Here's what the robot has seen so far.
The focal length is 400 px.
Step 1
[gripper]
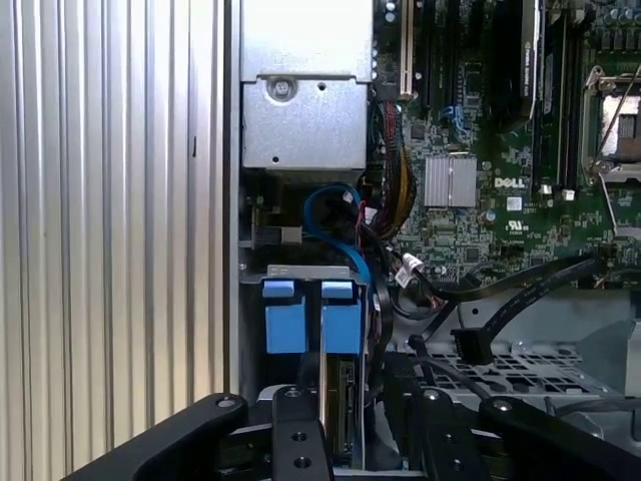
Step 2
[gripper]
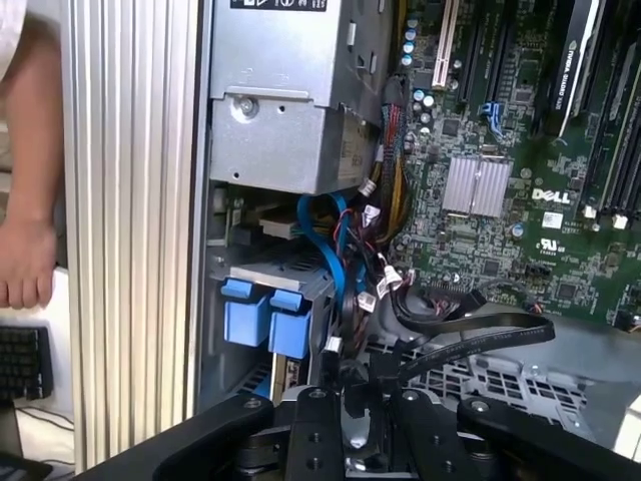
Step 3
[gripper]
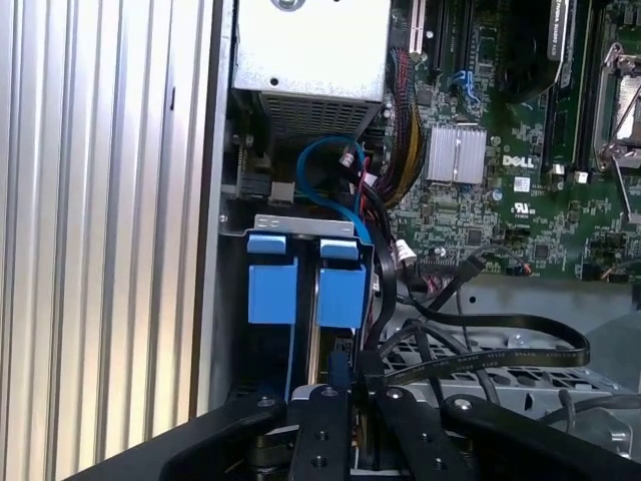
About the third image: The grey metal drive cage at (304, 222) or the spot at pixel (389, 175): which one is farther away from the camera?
spot at pixel (389, 175)
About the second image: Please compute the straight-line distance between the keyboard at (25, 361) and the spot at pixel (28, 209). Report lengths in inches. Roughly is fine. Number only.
10
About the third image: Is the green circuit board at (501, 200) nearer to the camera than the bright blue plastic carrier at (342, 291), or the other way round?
bright blue plastic carrier
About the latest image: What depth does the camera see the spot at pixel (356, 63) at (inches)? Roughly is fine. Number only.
6
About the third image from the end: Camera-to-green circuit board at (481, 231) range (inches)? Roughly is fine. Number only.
14
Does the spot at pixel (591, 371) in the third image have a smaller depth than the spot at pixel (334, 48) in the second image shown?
no
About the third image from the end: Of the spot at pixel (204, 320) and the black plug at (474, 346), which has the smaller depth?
black plug at (474, 346)
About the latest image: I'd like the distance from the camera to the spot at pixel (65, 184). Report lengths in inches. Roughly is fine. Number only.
12
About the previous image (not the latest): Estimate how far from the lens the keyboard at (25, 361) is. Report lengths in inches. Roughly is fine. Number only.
26
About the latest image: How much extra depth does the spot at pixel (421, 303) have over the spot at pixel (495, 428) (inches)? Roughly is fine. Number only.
9
